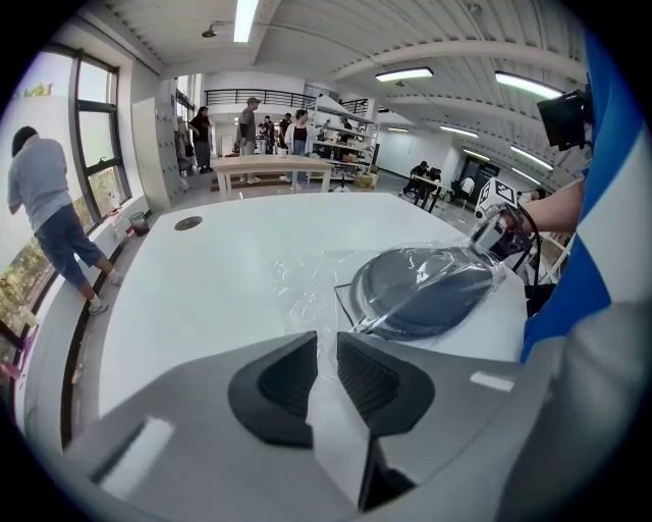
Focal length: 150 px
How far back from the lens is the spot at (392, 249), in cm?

27.6 cm

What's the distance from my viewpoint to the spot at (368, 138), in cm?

352.6 cm

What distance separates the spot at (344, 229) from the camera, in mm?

309 mm

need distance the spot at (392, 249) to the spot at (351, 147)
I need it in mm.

4375 mm

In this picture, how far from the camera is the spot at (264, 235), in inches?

10.2 in

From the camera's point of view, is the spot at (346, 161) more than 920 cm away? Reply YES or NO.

NO

